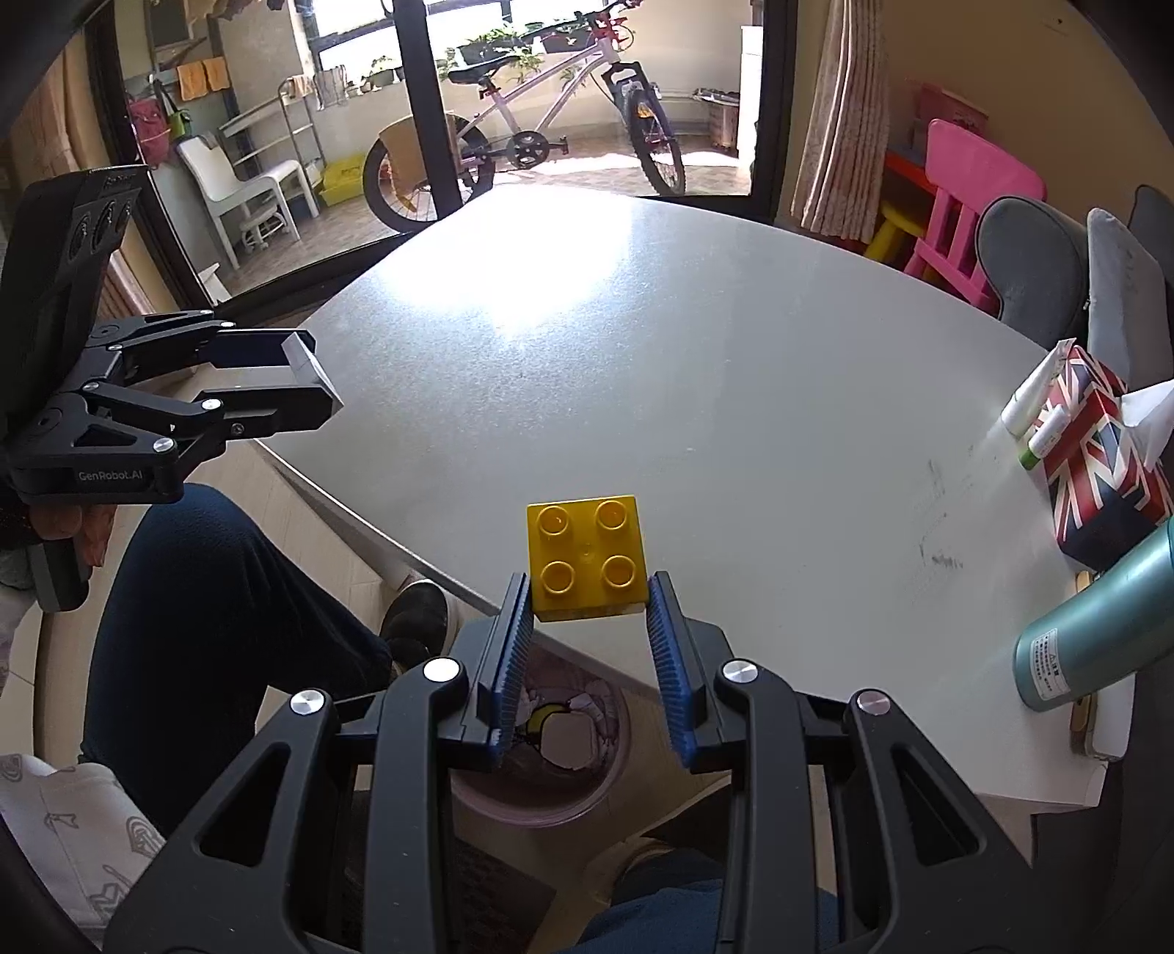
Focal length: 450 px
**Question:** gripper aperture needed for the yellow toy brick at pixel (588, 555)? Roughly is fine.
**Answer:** 3 cm.

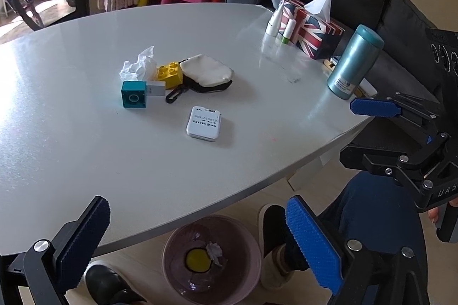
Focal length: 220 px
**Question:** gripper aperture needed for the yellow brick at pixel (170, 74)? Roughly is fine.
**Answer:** 3 cm.

